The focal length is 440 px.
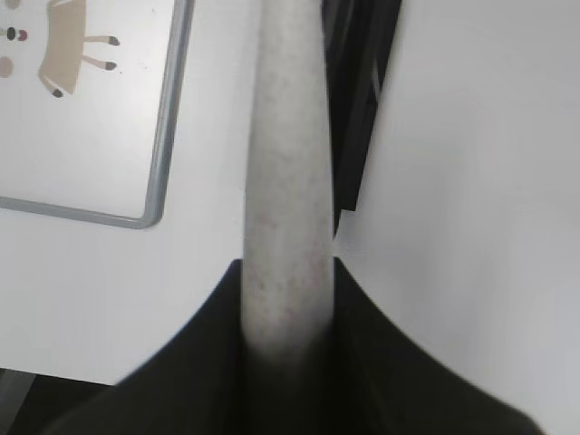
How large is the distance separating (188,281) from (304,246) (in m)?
0.257

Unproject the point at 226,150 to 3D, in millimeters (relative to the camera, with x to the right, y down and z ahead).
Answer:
(-46, -35, 309)

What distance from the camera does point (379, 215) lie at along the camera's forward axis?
1.044 feet

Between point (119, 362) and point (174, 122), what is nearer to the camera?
point (174, 122)

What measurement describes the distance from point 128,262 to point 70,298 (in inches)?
1.97

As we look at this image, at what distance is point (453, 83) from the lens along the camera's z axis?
0.304 m

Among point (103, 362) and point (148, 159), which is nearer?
point (148, 159)

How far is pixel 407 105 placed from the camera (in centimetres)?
30.6

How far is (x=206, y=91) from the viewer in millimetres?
302

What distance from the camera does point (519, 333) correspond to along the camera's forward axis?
0.336 metres

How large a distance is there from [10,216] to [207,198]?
137mm

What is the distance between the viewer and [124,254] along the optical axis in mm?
319

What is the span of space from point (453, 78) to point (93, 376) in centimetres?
33.5

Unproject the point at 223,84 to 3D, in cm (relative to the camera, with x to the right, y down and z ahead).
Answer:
(-4.6, -7.8, 30.1)

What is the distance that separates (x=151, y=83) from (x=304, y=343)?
252mm

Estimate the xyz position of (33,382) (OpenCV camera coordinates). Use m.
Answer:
(-0.367, 0.259, 0.637)

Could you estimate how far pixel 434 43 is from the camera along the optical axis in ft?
0.982

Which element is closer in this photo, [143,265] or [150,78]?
[150,78]

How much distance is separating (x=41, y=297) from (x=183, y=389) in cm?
30.8

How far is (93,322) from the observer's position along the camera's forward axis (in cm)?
32.6

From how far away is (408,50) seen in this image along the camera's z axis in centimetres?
30.0
